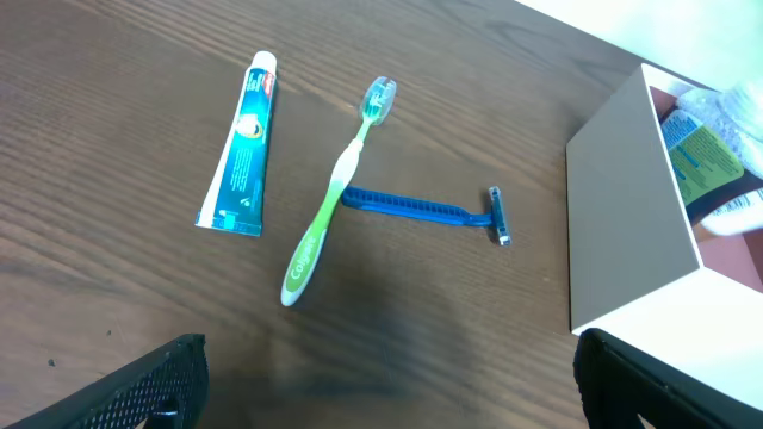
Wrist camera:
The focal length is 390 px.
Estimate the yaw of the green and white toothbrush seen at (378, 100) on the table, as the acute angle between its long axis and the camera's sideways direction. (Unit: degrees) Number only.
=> 73
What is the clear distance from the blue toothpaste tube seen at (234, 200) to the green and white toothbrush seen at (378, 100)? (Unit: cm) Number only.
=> 2.3
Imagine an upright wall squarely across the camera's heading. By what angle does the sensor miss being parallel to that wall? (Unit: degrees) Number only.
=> 53
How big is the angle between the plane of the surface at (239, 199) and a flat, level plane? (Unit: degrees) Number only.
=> 13
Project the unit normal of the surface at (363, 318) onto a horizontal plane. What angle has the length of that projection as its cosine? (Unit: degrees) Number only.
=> 90
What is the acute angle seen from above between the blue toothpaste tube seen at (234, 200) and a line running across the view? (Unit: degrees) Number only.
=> 85
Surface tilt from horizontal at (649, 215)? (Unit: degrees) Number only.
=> 86
